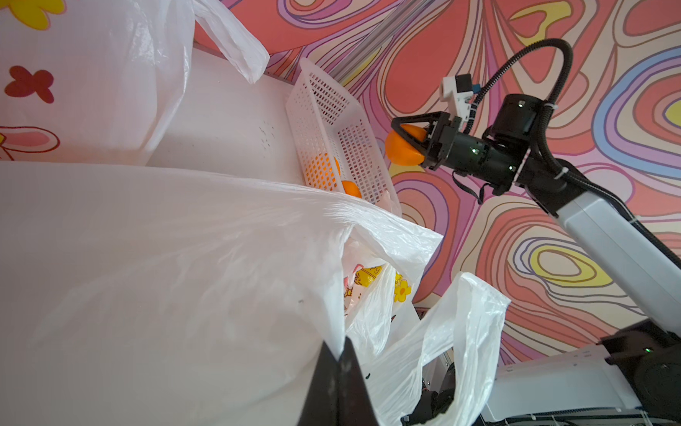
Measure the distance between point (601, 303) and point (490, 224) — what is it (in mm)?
266

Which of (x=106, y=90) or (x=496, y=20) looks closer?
(x=106, y=90)

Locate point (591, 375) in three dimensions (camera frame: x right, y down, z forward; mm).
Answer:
(342, 207, 363)

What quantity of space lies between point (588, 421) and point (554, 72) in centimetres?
74.5

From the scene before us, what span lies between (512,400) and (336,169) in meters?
0.457

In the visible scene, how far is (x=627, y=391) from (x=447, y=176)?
476mm

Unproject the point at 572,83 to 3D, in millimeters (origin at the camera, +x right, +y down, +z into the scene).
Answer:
(495, -259, 556)

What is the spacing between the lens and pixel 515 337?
0.679 metres

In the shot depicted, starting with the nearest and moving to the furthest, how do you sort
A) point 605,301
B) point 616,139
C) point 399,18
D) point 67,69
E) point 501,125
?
point 67,69 < point 501,125 < point 616,139 < point 605,301 < point 399,18

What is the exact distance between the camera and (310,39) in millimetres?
637

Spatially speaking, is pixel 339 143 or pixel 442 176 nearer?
pixel 442 176

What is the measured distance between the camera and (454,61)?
659mm

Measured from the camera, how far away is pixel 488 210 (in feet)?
2.172

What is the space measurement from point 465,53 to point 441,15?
11.5 centimetres

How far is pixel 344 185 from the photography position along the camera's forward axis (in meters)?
0.557

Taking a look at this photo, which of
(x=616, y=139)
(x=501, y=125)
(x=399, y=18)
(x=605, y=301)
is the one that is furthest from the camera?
(x=399, y=18)

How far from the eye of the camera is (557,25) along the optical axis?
557mm

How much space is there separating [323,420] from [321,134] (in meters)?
0.522

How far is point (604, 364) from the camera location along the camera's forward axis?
357 mm

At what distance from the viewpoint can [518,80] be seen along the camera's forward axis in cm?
60.1

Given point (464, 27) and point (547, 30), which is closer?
point (547, 30)

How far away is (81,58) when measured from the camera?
17.1 cm

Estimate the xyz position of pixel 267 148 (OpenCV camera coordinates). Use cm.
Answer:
(-14.6, -11.9, 50.6)
